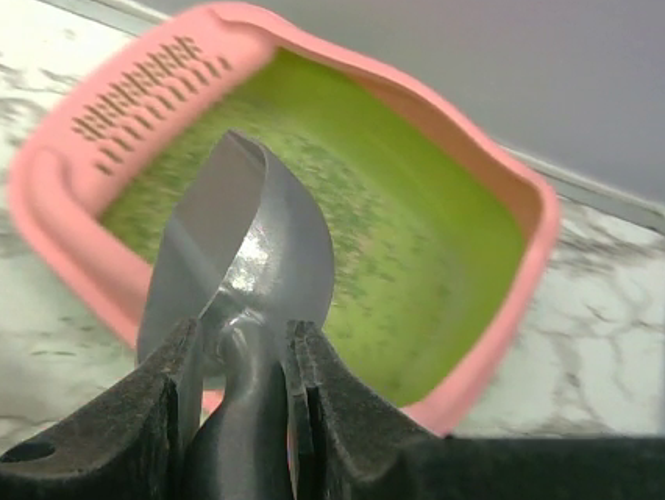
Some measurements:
Would you say the spot at pixel [133, 28] sits under 0.3 metres away from the camera? No
need distance the spot at pixel [263, 174] to the spot at pixel [280, 186]
Tell me briefly. Somewhere around 0.008 metres.
What's the as-the-crow-flies distance from the spot at pixel [494, 353] to the spot at pixel [133, 28]? Tell me briefly. Straight line: 0.447 metres.
Is it more than 0.24 metres from the camera to the spot at pixel [164, 7]? Yes
From where this photo was taken, how far away is the spot at pixel [280, 186]? Tell me briefly. Roughly 0.185 metres.
Is the spot at pixel [462, 458] out past 0.02 metres from the camera? Yes
In this photo, does the spot at pixel [263, 174] lie less than 0.08 metres from the point the shot was taken from? No
closest to cam between the spot at pixel [494, 353] and the spot at pixel [166, 489]? Tell me briefly. I'd say the spot at pixel [166, 489].
